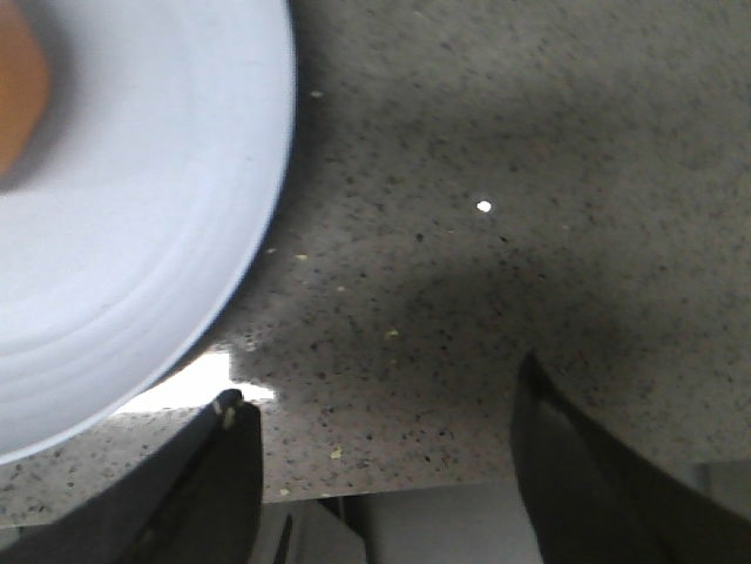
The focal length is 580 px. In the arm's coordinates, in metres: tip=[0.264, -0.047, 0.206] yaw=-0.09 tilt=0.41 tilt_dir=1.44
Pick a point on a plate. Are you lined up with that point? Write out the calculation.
Plate: at (139, 196)
Spot straight below the gripper: (379, 369)
Offset right in the picture ~ -0.085 m
Offset up in the picture ~ 0.064 m
Picture right, in the arm's axes = (cos(yaw), sin(yaw)) = (cos(-0.09), sin(-0.09)) = (0.996, -0.090)
Picture up, in the arm's axes = (-sin(yaw), cos(yaw)) = (0.090, 0.996)
Move = offset right * picture right + offset up * picture up = -0.085 * (0.996, -0.090) + 0.064 * (0.090, 0.996) = (-0.079, 0.071) m
Target = tip + move = (0.264, -0.047) + (-0.079, 0.071) = (0.185, 0.024) m
Length of the move = sqrt((-0.079)**2 + 0.071**2) = 0.106 m
Lined up (within 0.02 m)? 0.106 >= 0.02, so no
